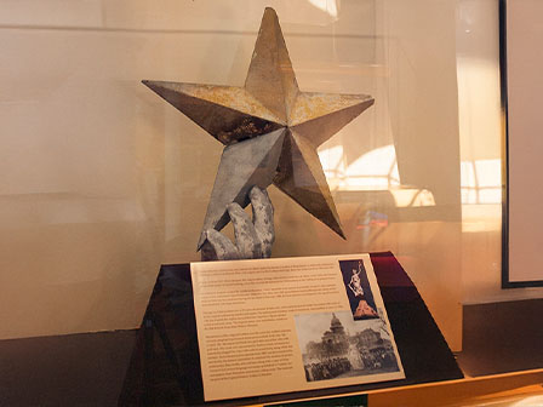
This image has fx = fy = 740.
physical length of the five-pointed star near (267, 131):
0.59 meters
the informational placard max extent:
0.44 meters
